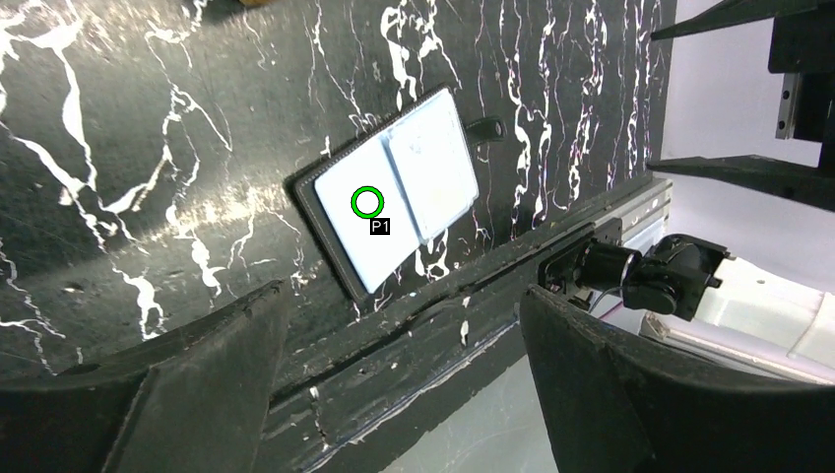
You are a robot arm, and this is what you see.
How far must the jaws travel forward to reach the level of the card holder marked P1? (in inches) 5.0
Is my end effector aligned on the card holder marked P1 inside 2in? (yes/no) No.
